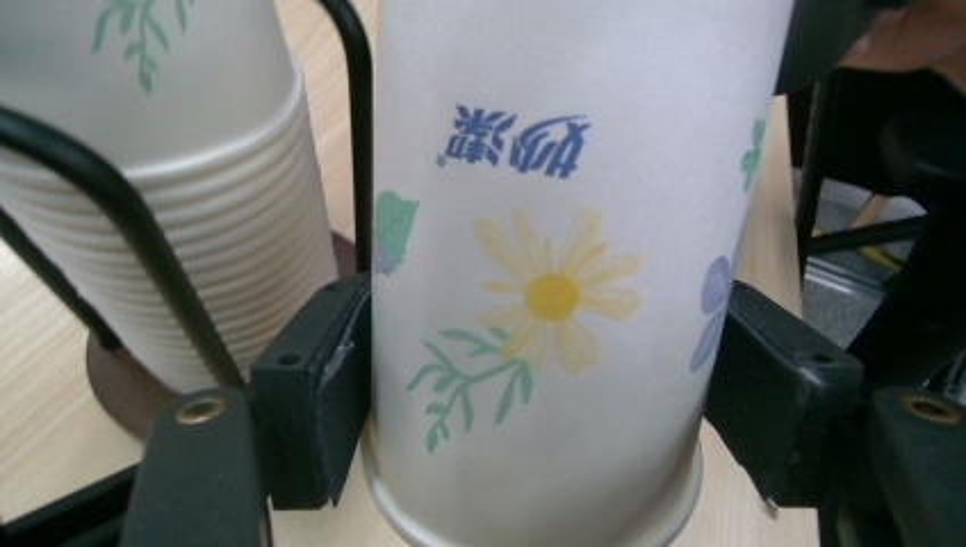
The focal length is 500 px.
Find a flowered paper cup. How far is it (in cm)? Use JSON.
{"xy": [572, 112], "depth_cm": 5.0}
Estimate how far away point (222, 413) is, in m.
0.061
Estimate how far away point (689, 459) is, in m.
0.072
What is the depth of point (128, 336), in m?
0.145
